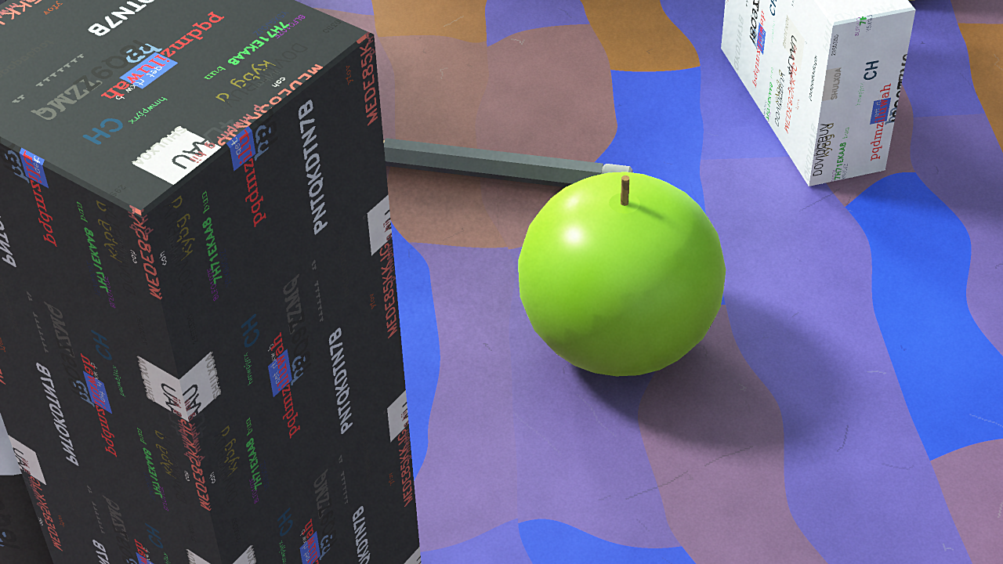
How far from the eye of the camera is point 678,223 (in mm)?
503

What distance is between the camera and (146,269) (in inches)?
12.18

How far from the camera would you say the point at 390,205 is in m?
0.596

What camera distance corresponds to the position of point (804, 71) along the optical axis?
580mm

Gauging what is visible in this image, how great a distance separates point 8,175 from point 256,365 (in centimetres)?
6.5

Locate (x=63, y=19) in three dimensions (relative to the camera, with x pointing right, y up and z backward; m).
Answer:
(-0.090, 0.054, -0.341)

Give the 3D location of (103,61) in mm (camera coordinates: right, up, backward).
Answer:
(-79, 44, -331)

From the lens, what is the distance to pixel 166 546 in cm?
38.7

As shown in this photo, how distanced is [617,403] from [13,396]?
206mm

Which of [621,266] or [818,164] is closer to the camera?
[621,266]

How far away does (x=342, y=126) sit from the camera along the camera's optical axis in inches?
13.42

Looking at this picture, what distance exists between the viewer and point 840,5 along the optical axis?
55.5 centimetres

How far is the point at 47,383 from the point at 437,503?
160mm

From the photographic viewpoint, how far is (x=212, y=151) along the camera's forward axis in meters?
0.310

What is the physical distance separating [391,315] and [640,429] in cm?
15.1

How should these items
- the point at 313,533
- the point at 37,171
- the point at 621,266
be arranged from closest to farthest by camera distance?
the point at 37,171
the point at 313,533
the point at 621,266

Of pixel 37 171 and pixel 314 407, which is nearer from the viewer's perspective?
pixel 37 171
